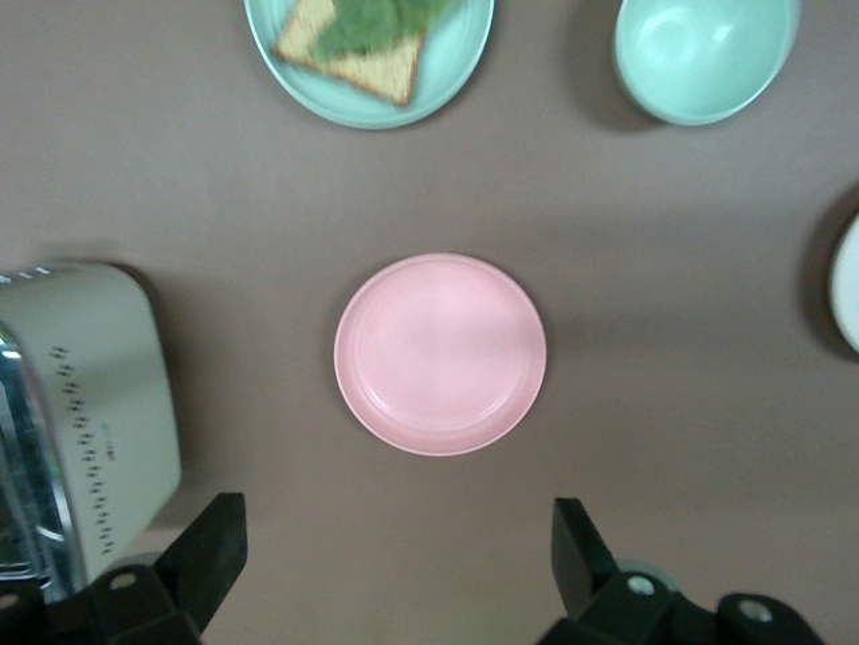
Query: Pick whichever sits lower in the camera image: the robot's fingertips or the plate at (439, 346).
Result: the robot's fingertips
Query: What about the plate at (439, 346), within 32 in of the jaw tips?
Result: yep
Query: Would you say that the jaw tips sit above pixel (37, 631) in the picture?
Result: yep
